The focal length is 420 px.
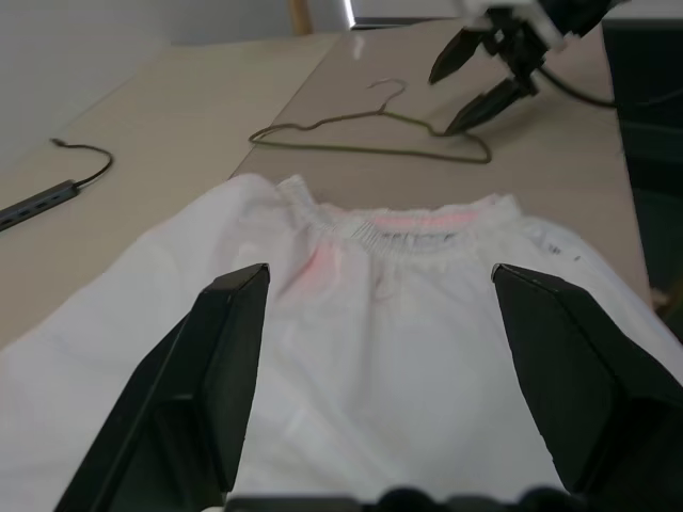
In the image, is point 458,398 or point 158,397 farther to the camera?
point 458,398

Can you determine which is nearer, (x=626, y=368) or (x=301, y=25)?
(x=626, y=368)

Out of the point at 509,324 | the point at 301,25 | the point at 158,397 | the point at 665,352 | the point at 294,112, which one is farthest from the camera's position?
the point at 301,25

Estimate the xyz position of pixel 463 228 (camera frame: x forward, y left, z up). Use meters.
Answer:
(0.334, -0.099, 0.023)

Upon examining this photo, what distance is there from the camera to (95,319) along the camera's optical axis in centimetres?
34.1

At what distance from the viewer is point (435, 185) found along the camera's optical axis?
39.7 centimetres

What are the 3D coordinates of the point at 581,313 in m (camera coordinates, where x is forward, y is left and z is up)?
(0.073, -0.043, -0.010)

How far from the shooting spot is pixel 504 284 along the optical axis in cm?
10.2

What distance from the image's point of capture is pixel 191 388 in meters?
0.061

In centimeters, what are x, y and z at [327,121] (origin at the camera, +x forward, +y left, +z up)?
(52.9, 1.5, 17.2)

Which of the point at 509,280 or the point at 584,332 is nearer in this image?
the point at 584,332

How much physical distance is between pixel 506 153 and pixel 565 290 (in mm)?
364

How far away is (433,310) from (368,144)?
0.244 m

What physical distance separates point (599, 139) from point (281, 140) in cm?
34.6

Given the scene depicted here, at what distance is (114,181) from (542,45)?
498mm

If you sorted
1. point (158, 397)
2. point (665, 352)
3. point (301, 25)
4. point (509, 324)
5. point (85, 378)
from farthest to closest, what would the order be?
point (301, 25) > point (85, 378) > point (665, 352) > point (509, 324) > point (158, 397)

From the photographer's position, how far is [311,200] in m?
0.397

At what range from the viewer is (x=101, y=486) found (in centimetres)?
5.3

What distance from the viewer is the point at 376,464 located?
0.754 feet

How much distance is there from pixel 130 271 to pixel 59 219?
210 millimetres

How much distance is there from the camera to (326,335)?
0.289m

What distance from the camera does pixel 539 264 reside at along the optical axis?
0.292 m

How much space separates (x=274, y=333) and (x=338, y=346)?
1.91 inches
